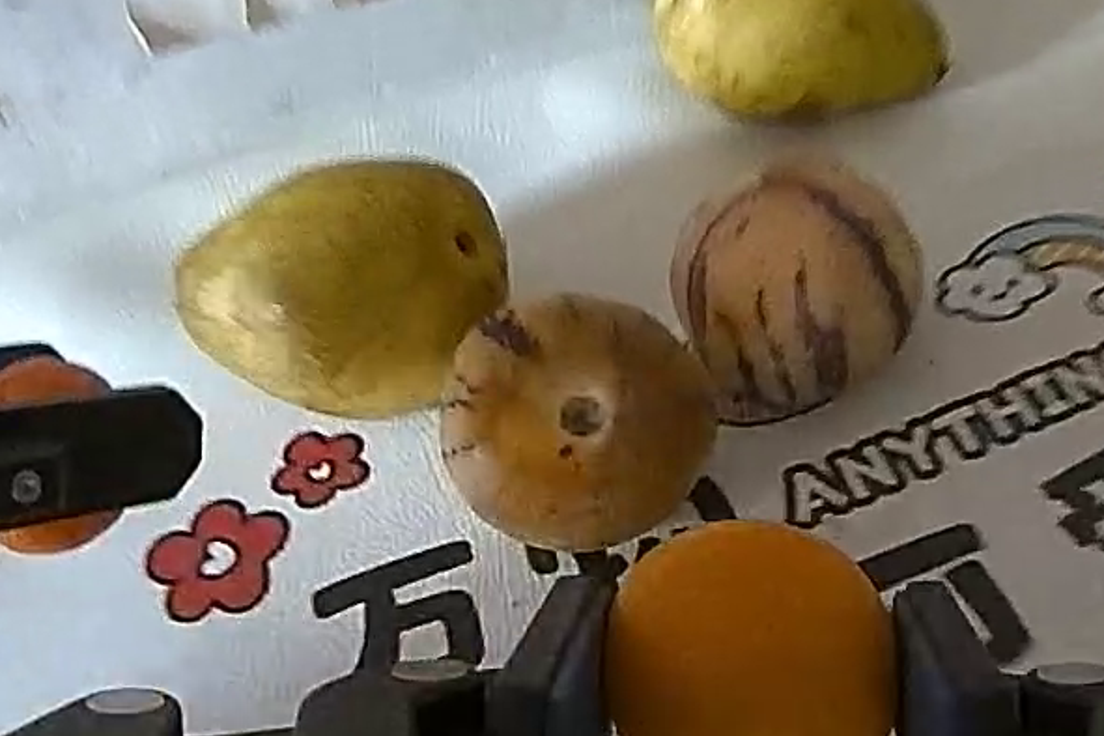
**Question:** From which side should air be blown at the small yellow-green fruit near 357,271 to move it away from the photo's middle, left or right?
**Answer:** Right.

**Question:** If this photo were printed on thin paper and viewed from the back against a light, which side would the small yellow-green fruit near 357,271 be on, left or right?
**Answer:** Right.

